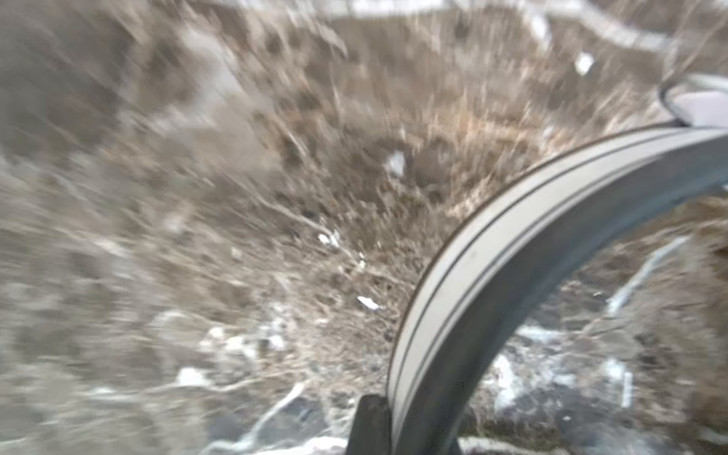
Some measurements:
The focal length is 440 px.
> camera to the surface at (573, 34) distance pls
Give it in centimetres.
Roughly 16.1 cm
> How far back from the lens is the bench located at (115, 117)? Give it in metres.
Roughly 0.171 m
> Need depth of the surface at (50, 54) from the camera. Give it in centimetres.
Roughly 17.0 cm
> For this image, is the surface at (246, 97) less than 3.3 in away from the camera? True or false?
False
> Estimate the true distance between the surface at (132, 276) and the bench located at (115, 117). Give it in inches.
Roughly 2.2 in
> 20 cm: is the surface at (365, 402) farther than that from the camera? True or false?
False
